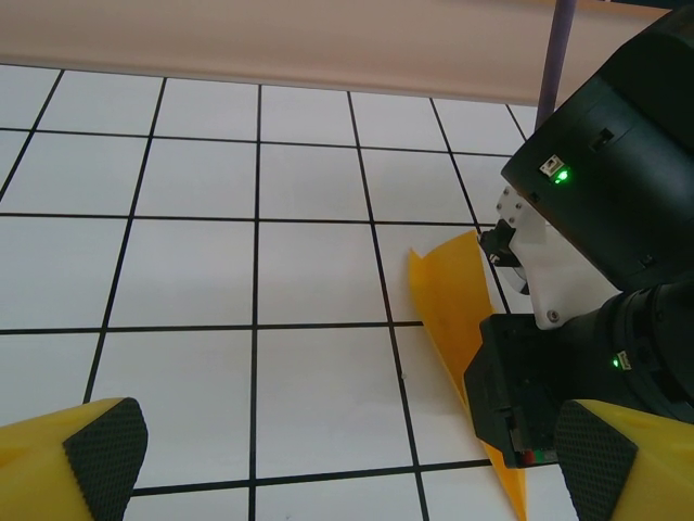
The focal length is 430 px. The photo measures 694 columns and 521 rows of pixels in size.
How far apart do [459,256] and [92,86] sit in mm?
397

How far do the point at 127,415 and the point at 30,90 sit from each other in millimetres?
461

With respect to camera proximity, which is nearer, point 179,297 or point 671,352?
point 671,352

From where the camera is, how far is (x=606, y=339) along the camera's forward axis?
16.4 cm

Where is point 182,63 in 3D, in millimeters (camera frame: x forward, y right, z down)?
(478, -182, -224)

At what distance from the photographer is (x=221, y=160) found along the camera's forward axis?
1.297 ft

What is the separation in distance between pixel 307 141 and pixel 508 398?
12.68 inches

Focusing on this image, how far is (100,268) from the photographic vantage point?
1.023 feet

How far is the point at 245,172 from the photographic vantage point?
39.2cm

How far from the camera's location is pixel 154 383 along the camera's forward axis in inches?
10.62

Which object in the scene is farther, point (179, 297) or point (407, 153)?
point (407, 153)

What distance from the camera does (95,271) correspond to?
309mm

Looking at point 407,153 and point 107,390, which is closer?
point 107,390

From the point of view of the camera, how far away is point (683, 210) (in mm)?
114

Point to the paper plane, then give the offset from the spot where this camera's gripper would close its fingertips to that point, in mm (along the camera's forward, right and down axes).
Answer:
[450,293], offset (238, 80, -11)

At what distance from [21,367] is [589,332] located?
0.316 m

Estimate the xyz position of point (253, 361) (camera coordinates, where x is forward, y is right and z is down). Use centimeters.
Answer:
(28.8, -6.2, 6.6)

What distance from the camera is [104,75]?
1.451 feet
